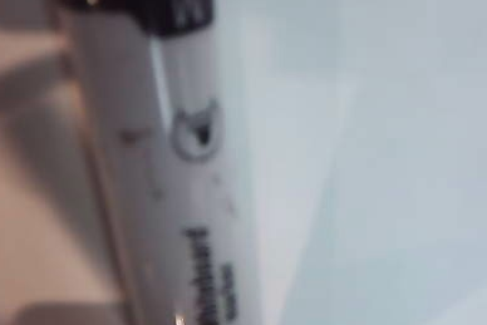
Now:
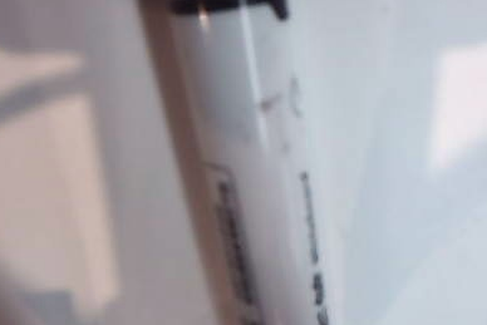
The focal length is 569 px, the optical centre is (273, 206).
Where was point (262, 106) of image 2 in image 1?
moved
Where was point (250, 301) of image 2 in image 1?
moved
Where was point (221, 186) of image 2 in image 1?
moved
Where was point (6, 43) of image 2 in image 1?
moved
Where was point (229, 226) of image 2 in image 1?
moved
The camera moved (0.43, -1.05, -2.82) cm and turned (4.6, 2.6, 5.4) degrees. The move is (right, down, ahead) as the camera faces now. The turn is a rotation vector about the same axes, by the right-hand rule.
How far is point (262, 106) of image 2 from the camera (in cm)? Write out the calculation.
Same point in image 1: it moved, so can't triangulate
Estimated depth ≈ 7.9 cm
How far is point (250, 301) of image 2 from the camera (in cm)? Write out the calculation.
Same point in image 1: it moved, so can't triangulate
Estimated depth ≈ 9.3 cm
